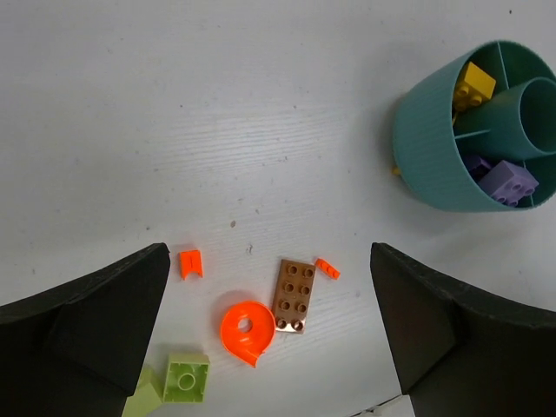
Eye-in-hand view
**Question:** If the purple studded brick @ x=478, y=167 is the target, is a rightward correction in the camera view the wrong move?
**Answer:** no

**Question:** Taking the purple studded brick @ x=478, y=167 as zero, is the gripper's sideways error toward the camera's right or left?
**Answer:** left

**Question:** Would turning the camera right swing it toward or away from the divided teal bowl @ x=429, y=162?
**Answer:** toward

